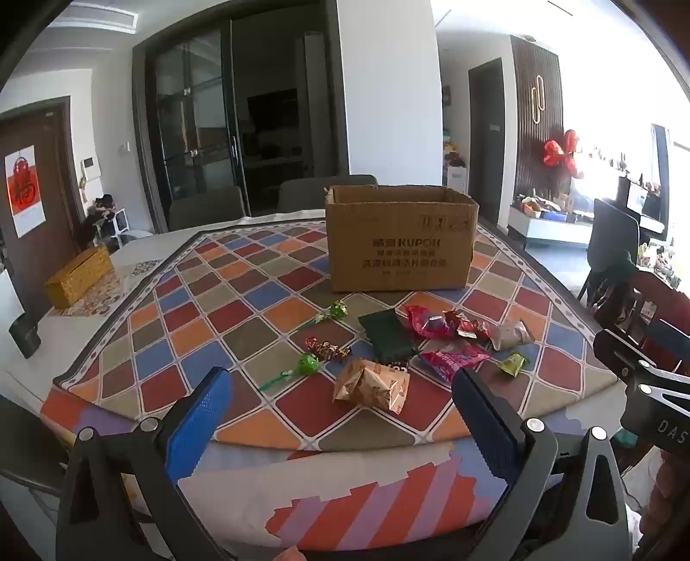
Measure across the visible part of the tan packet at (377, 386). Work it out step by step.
True span ≈ 7.3 cm
Edges: (337, 377), (407, 393)
Span in pixels = √((407 - 337)² + (393 - 377)²) = 72 px
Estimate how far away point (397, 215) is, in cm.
35.6
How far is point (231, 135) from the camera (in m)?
1.435
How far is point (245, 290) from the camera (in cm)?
47.0
